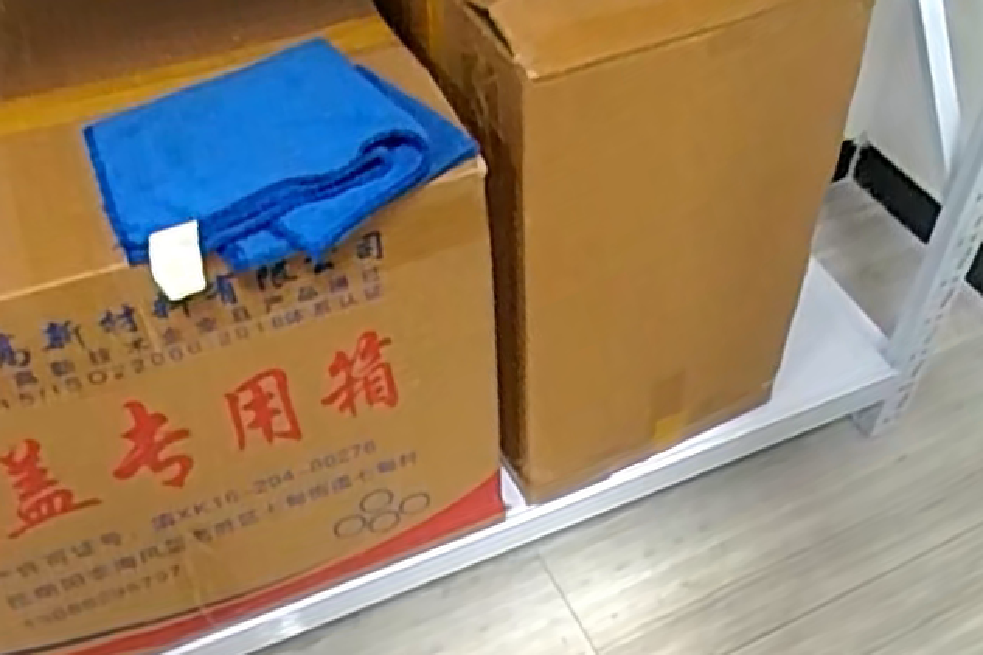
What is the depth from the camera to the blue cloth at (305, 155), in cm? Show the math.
Edge pixels: (122, 253), (457, 124)
Real size across the view ≈ 24.4 cm
Apparent size = √((457 - 122)² + (253 - 124)²) = 359 px
Focal length ≈ 1030 px
Distance = focal length · real size / apparent size = 1030 · 24.4 / 359 = 70.0 cm
